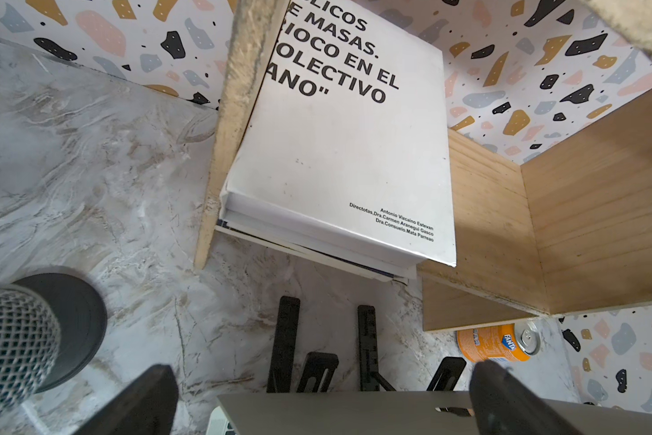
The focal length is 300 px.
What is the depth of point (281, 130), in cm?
18.5
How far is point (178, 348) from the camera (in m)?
0.36
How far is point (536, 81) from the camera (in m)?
0.47
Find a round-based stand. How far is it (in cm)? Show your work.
Location: (74, 300)
Edge pixels: (55, 273), (75, 374)
Size in the image = √((75 − 55)² + (374 − 273)²) = 103 px
Physical size ≈ 10.4 cm
Distance = focal length × physical size / size in the image = 300 × 10.4 / 103 = 30.3 cm
